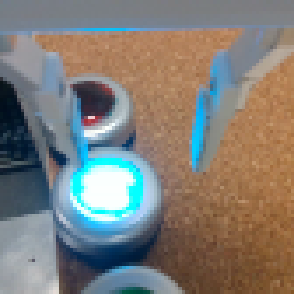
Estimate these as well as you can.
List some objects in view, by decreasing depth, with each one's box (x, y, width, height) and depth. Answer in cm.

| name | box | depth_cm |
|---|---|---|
| red button | [74, 80, 42, 46] | 26.1 |
| glowing blue button | [70, 158, 74, 62] | 21.2 |

